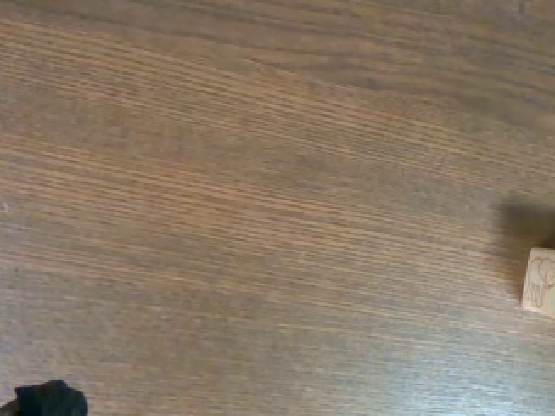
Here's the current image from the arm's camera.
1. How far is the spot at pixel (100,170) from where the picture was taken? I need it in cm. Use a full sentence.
The camera sees the spot at pixel (100,170) at a depth of 23.6 centimetres.
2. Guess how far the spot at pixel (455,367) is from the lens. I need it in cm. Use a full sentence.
The estimated depth of the spot at pixel (455,367) from the camera is 25.1 centimetres.
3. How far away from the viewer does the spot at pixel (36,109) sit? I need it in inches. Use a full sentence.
The depth of the spot at pixel (36,109) is 9.2 inches.
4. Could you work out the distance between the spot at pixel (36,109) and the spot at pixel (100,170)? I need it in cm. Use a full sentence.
A straight line from the spot at pixel (36,109) to the spot at pixel (100,170) would be 3.4 centimetres long.
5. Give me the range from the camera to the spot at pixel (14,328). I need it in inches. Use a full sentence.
The camera sees the spot at pixel (14,328) at a depth of 9.2 inches.
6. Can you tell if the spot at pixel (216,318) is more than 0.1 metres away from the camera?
Yes.
